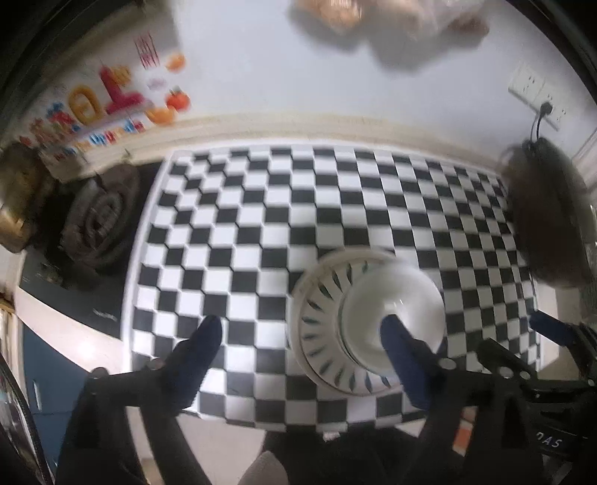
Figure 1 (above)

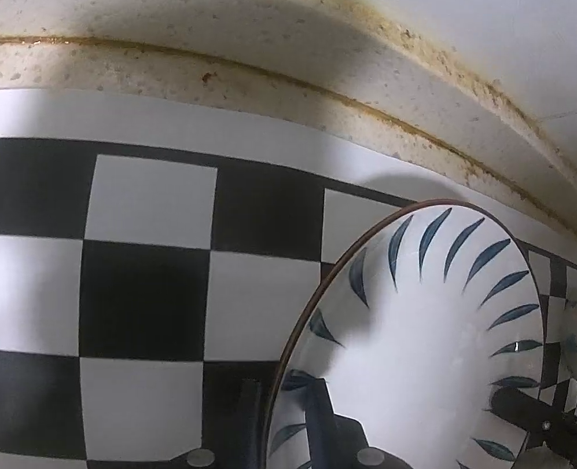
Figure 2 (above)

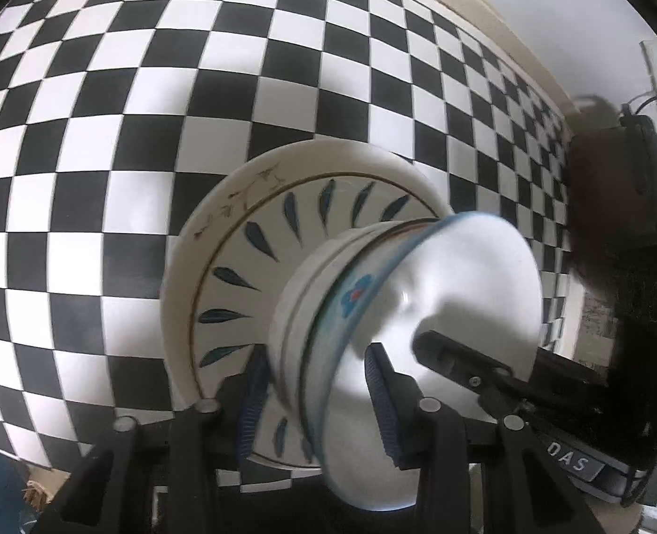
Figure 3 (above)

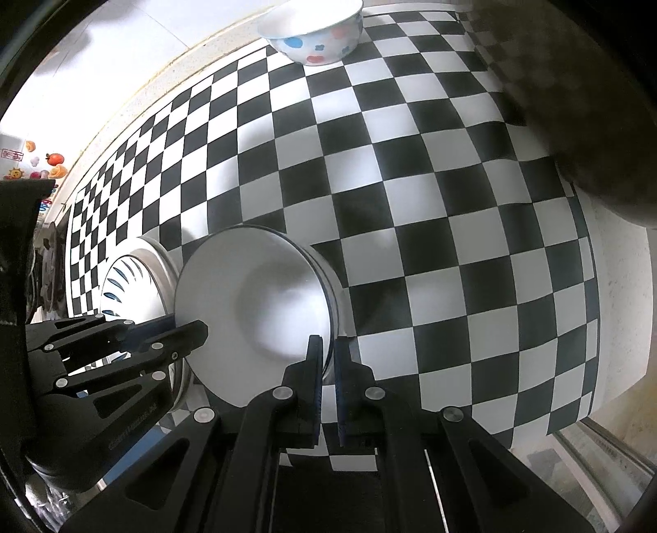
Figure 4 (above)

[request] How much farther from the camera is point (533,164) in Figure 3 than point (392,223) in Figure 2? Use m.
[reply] 0.199 m
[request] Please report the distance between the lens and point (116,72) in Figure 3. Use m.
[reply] 0.127 m
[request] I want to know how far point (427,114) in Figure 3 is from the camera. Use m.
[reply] 0.238 m
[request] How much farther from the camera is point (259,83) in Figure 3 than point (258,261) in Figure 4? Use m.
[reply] 0.028 m
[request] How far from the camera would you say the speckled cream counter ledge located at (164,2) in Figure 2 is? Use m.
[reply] 0.098 m
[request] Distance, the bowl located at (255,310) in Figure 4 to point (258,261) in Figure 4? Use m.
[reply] 0.031 m
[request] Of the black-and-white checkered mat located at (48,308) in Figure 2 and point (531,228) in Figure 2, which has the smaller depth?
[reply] the black-and-white checkered mat located at (48,308) in Figure 2
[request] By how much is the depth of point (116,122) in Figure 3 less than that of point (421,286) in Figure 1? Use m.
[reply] 0.094 m
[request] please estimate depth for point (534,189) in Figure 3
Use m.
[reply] 0.333 m
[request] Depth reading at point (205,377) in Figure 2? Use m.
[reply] 0.113 m
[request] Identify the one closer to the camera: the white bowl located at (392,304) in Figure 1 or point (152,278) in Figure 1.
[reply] the white bowl located at (392,304) in Figure 1
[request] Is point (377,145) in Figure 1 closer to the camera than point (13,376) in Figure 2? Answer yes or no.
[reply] no
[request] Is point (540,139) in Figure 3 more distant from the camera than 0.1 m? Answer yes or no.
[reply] yes
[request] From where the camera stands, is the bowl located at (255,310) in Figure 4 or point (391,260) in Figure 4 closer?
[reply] the bowl located at (255,310) in Figure 4
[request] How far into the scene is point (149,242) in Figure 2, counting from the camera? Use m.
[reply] 0.111 m
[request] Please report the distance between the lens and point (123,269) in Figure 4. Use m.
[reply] 0.236 m
